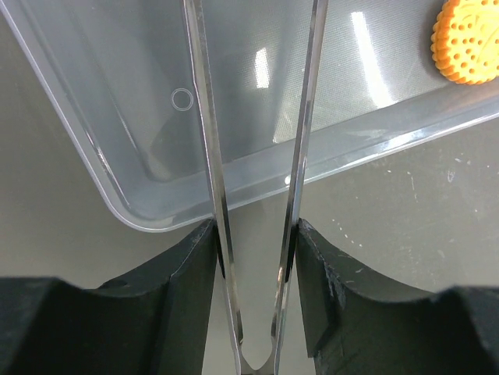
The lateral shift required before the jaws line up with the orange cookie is 10.0 cm to the right.
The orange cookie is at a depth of 14.4 cm.
